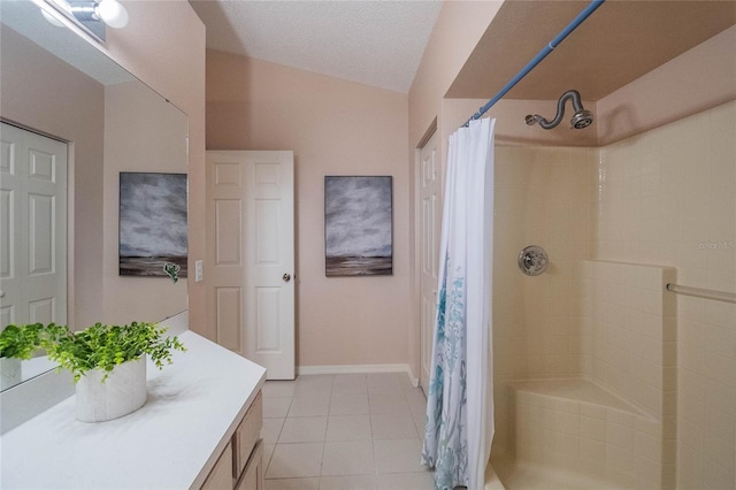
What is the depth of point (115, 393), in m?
0.734
